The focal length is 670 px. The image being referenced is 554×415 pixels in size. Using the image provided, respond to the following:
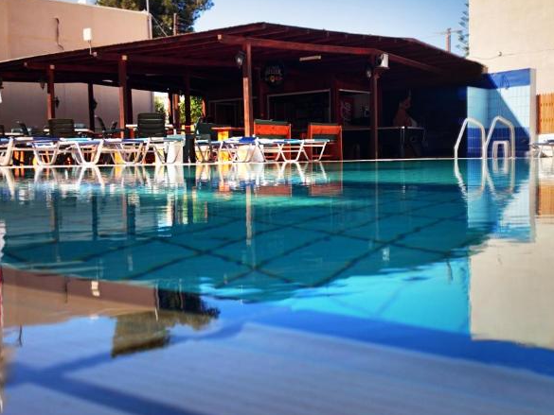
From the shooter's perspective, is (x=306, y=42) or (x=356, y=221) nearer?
(x=356, y=221)

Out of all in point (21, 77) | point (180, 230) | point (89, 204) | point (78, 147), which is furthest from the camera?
point (21, 77)

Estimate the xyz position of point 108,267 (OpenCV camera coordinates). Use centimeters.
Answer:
(-55, 20, 228)

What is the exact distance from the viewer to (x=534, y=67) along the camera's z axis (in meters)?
20.3

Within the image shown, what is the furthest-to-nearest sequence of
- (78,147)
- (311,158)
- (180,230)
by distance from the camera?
(311,158) > (78,147) > (180,230)

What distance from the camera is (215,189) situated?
6.13 metres

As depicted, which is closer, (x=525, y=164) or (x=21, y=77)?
(x=525, y=164)

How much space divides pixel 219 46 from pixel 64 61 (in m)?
4.51

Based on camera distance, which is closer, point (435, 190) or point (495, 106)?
point (435, 190)

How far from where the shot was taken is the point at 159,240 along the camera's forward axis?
9.44 ft

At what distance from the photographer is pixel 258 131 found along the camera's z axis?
15110mm

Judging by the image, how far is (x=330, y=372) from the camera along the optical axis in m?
1.14

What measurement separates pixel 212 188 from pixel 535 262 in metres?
4.40

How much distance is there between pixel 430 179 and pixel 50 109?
44.7 ft

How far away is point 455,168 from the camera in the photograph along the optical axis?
10.5 m

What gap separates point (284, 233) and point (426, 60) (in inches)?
604

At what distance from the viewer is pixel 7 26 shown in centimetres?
1926

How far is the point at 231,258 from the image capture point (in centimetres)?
237

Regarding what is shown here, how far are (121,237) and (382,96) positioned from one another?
1984cm

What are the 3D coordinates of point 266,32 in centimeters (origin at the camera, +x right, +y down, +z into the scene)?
(-20, -354, 1355)

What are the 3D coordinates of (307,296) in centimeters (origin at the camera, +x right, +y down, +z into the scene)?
(8, 23, 174)

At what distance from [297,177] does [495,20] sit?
624 inches

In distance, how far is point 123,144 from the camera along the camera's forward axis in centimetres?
1306
